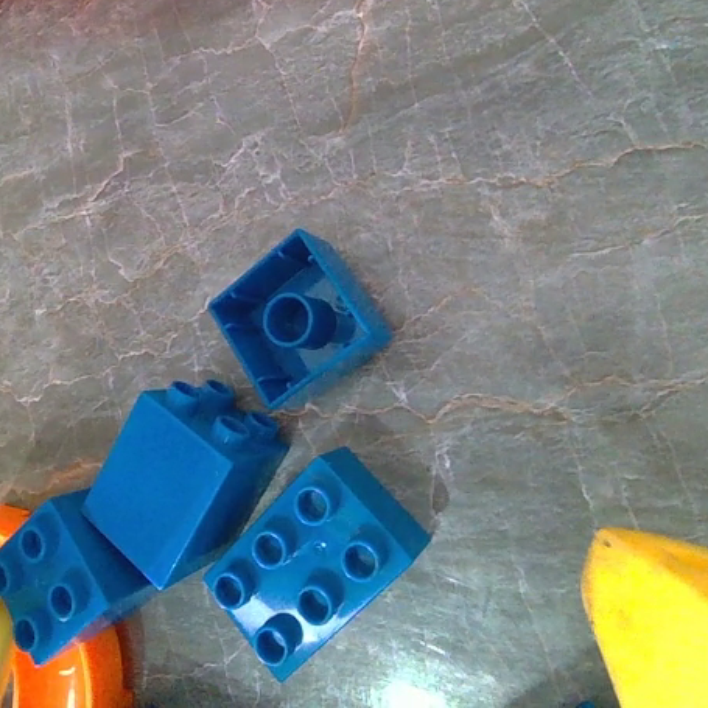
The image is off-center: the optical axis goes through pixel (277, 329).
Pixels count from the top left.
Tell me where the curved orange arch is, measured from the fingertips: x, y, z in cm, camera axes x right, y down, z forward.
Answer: (-5.5, 6.5, 8.1)
